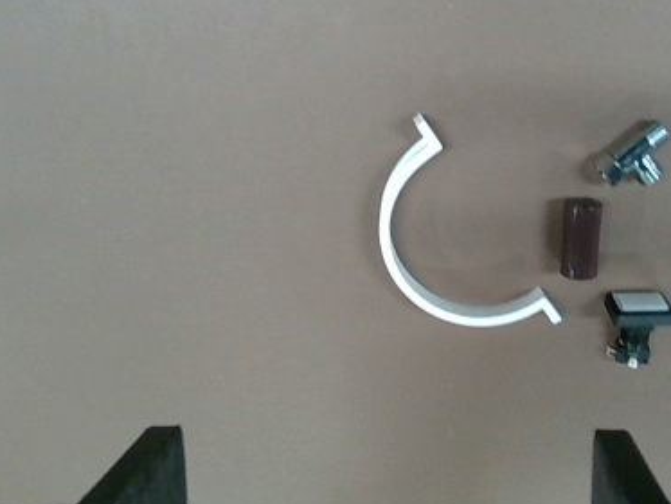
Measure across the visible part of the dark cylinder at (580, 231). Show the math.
True size: about 6.4 cm
Edge pixels: (578, 278), (583, 199)
Size in the image = sqrt((583 - 578)^2 + (278 - 199)^2) = 79 px
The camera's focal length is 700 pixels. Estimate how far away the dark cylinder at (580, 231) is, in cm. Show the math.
Distance = focal length * true size / size in the image = 700 * 6.4 / 79 = 56.7 cm
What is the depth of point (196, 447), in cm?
60.3
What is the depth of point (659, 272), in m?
0.581
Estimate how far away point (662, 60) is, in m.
0.531
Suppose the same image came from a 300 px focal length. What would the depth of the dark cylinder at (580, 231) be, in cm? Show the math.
Distance = focal length * true size / size in the image = 300 * 6.4 / 79 = 24.3 cm
